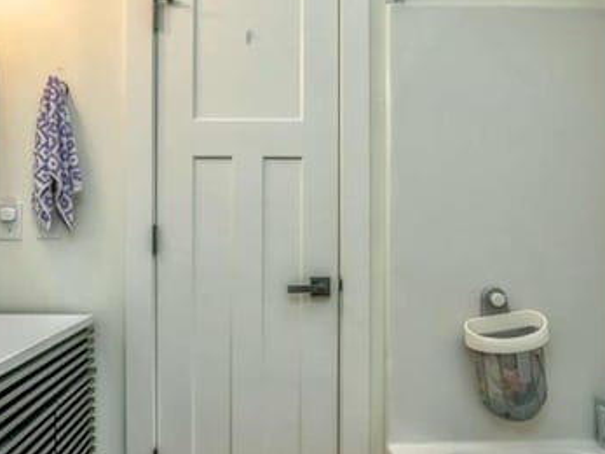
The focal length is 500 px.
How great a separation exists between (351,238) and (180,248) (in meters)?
0.63

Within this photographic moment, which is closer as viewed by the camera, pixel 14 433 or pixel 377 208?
pixel 14 433

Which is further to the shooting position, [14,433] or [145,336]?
[145,336]

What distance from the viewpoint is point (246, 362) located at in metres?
1.84

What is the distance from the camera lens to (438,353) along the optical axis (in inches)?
72.6

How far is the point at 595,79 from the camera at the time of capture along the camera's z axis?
1.87 m

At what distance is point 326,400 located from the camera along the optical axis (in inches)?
73.2

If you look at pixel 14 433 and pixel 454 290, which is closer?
pixel 14 433

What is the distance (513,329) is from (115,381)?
56.9 inches

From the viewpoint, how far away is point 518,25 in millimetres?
1869

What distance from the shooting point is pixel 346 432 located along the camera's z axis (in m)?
1.84

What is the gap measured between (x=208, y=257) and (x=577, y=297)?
133 centimetres

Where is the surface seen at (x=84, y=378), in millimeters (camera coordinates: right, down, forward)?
(-758, 523, 1682)

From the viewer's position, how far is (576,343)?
1.88 meters

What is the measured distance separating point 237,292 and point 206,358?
270mm

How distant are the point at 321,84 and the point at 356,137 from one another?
0.76ft

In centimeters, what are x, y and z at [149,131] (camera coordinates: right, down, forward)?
(-56, -34, 180)

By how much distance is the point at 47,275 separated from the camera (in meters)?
1.78

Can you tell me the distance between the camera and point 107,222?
180 cm

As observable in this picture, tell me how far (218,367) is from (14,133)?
45.0 inches

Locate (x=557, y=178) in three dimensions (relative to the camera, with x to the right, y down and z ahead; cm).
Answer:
(89, -17, 188)
